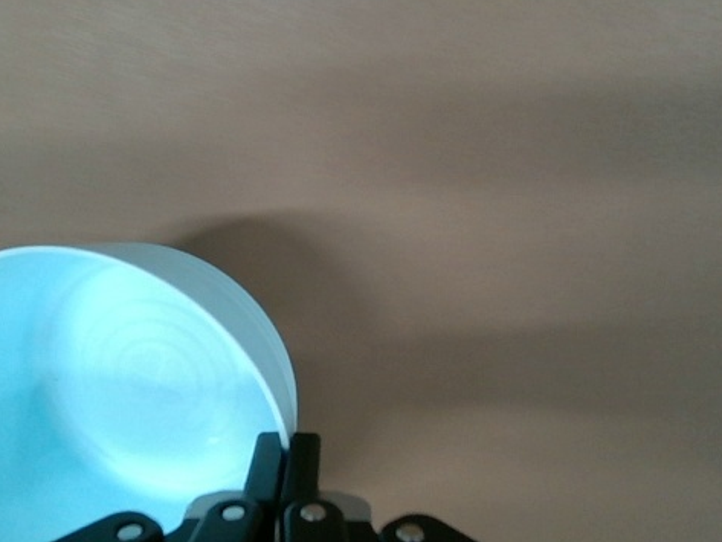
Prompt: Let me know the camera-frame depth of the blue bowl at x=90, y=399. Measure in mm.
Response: 195 millimeters.

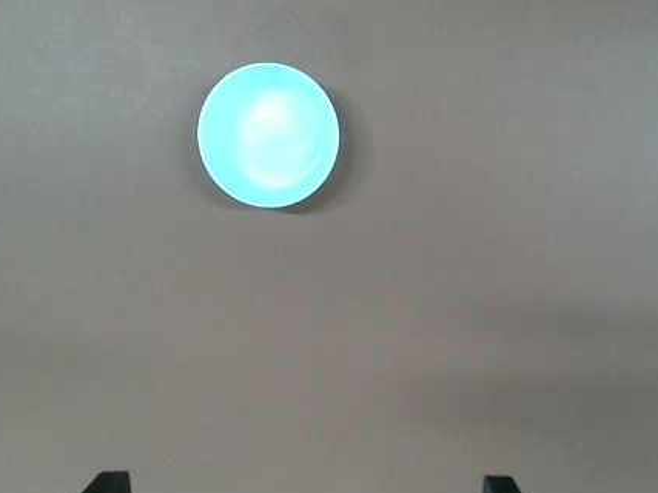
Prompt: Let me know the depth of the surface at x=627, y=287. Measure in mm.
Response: 543 millimeters.

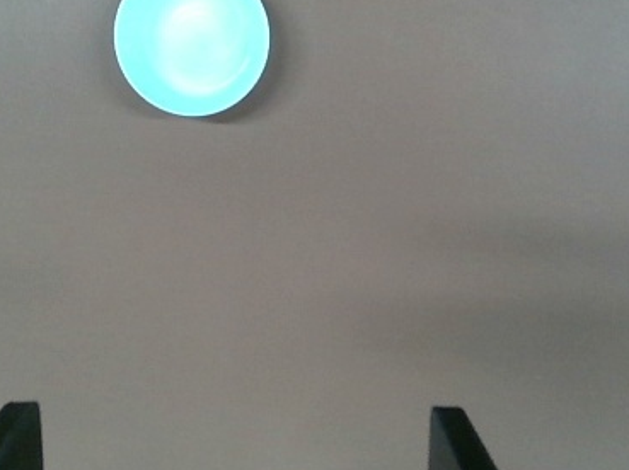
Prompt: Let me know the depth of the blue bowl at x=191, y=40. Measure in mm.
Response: 521 millimeters.

